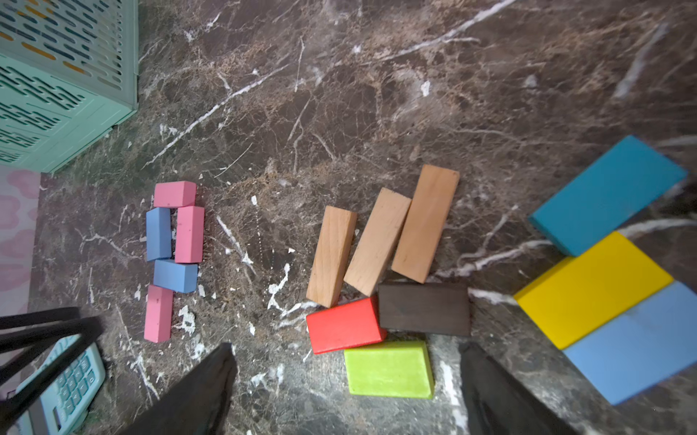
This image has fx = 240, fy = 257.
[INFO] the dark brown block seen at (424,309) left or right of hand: right
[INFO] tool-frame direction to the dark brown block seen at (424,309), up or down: down
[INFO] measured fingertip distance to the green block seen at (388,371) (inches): 3.8
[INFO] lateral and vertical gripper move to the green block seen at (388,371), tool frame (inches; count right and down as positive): [1.2, 3.1]
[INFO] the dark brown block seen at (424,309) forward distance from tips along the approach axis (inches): 2.4
